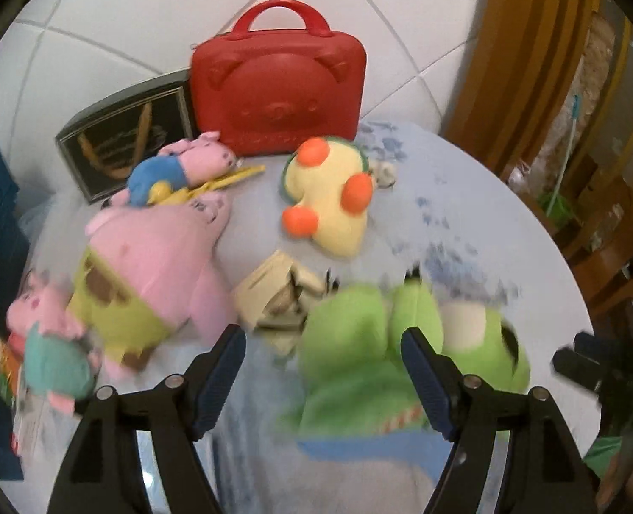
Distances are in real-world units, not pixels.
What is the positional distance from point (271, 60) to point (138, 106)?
0.770 feet

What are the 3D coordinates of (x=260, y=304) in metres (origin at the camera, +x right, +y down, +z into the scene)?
(-0.065, 0.055, 0.292)

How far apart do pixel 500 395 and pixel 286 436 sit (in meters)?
0.230

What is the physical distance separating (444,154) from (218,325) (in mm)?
599

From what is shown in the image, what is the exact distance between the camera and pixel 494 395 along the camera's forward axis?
0.060 m

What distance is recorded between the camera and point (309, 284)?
312 mm

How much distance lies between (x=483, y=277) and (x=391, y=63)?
1.827 ft

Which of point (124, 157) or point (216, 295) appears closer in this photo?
point (216, 295)

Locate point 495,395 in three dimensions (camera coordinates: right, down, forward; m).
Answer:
(0.058, 0.044, 0.060)

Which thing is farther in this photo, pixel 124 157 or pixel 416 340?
pixel 124 157

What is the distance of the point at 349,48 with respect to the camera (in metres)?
0.313

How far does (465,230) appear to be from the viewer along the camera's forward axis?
0.399 metres

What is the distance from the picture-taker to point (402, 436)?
21.3 centimetres

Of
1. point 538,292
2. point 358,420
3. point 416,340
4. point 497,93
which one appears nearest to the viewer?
point 416,340

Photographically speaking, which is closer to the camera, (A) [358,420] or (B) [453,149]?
(A) [358,420]

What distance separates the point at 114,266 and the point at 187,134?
1.025 ft

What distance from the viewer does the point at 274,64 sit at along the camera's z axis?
12.17 inches

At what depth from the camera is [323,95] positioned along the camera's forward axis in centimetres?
36.3

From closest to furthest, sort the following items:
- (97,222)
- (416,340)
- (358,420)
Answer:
(416,340), (358,420), (97,222)

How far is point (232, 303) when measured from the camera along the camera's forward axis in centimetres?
26.0

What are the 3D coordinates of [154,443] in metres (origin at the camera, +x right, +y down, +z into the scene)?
(-0.043, 0.049, 0.045)

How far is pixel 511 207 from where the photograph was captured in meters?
0.456

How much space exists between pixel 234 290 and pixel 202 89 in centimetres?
32.3
